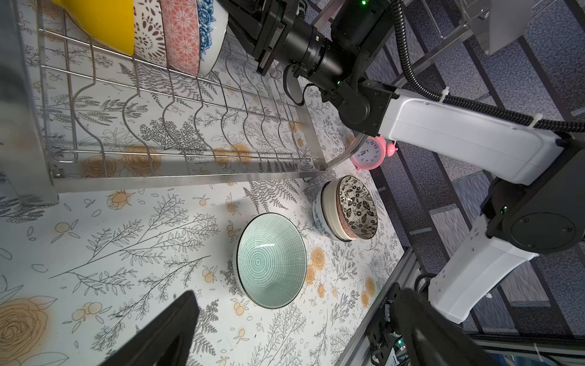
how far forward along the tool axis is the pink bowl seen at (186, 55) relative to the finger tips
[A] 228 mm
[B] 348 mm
A

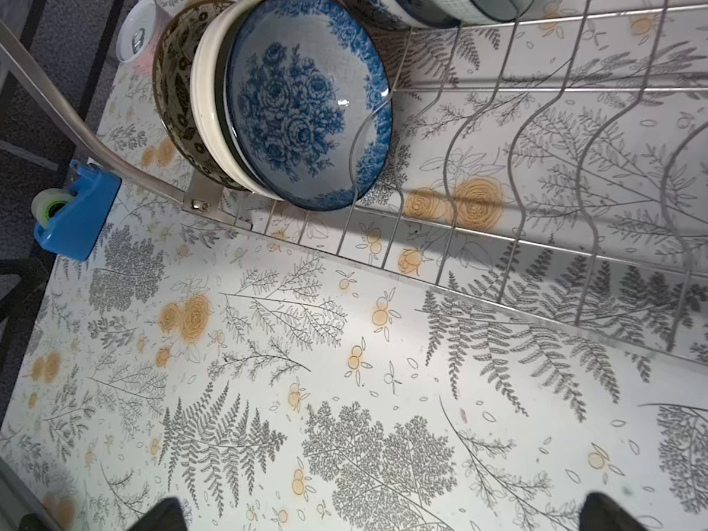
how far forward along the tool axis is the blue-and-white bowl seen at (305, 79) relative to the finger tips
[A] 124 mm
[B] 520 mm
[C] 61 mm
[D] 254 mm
D

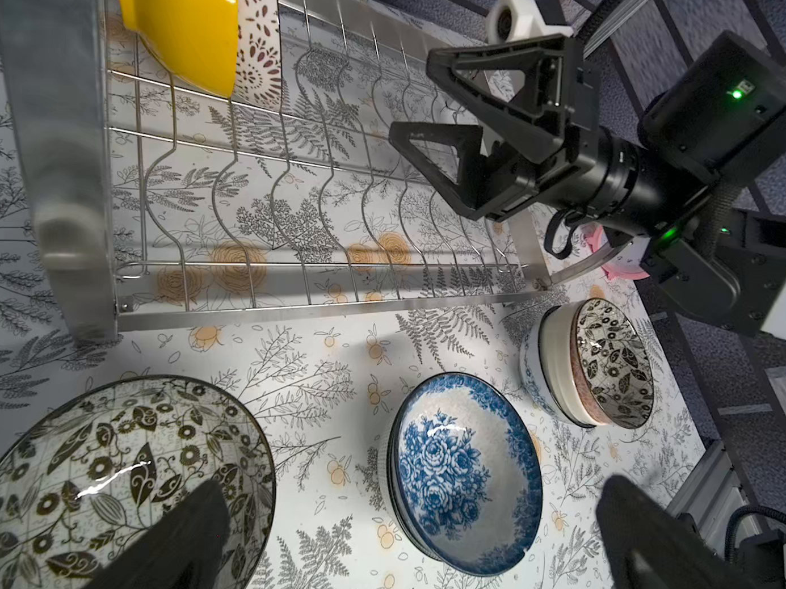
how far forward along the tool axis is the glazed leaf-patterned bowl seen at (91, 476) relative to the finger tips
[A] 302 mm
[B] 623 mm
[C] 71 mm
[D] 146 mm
C

